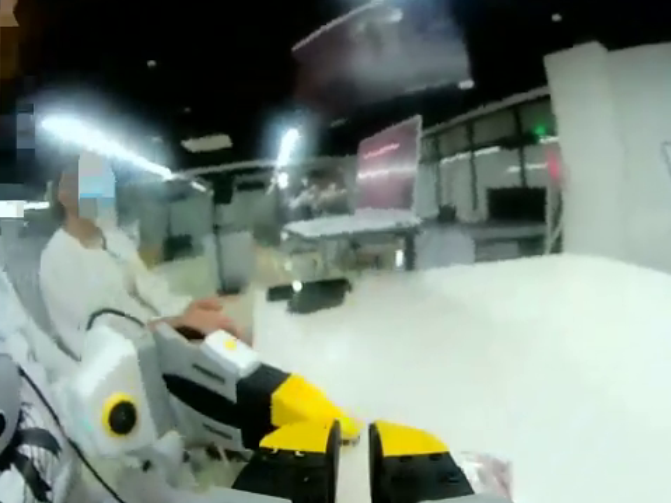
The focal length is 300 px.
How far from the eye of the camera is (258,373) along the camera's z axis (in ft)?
0.45

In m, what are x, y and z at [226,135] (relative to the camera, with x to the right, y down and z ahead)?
(-1.695, -1.842, 4.156)

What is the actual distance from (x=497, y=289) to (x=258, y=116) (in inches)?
166.25

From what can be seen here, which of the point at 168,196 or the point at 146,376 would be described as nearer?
the point at 146,376

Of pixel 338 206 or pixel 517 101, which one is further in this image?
pixel 338 206

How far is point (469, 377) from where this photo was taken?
0.25 meters

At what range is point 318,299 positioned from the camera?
0.50 m

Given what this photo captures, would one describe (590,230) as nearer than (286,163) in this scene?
Yes

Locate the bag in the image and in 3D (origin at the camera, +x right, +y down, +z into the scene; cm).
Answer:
(489, 470), at (10.1, 14.0, 13.4)

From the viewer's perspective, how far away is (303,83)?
2.791ft

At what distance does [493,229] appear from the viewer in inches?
83.15

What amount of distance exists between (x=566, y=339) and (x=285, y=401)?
36.2cm

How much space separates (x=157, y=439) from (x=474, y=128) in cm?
465.7

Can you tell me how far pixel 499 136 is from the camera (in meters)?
3.38

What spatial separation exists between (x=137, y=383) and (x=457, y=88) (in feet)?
2.21

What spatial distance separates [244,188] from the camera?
14.036ft

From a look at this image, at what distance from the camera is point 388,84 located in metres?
0.63

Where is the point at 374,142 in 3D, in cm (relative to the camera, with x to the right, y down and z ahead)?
(11.2, -32.3, 82.4)
